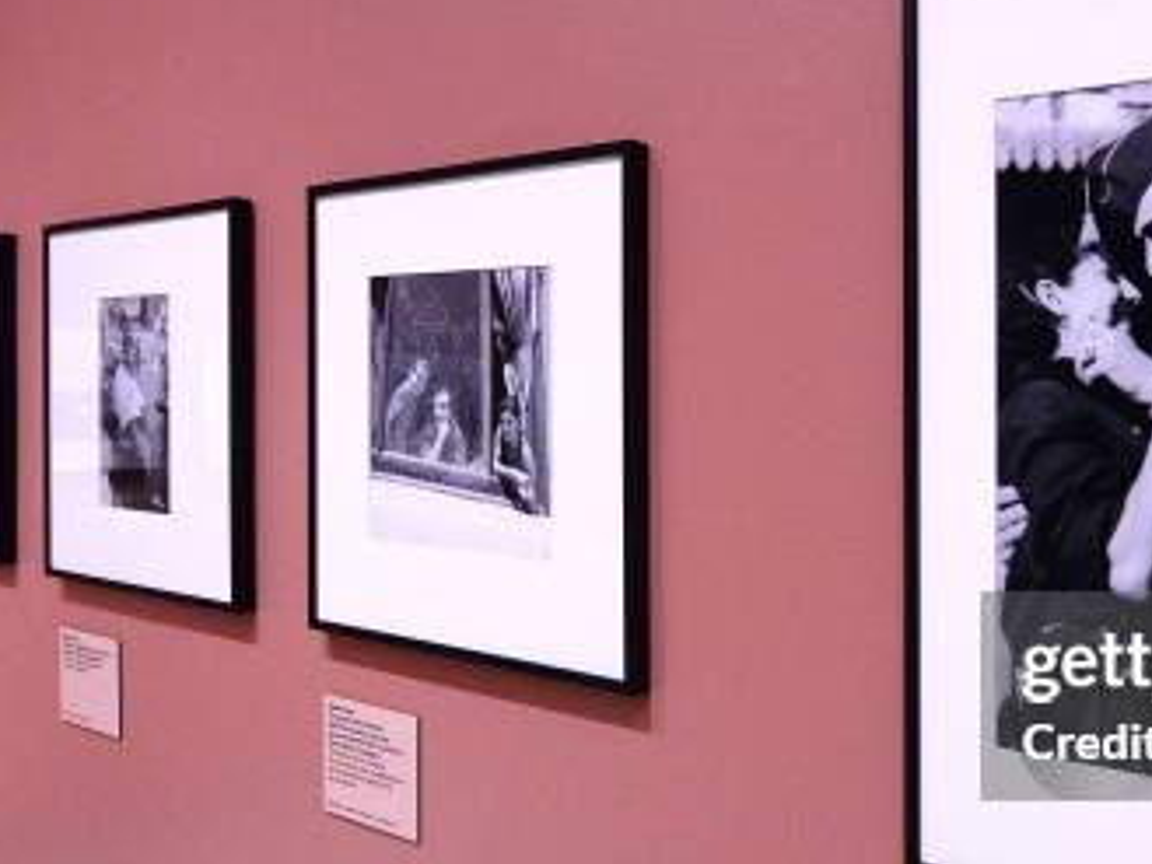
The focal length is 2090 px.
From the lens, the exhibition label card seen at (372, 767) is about 231 cm away.
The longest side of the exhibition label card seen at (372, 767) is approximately 16 cm.
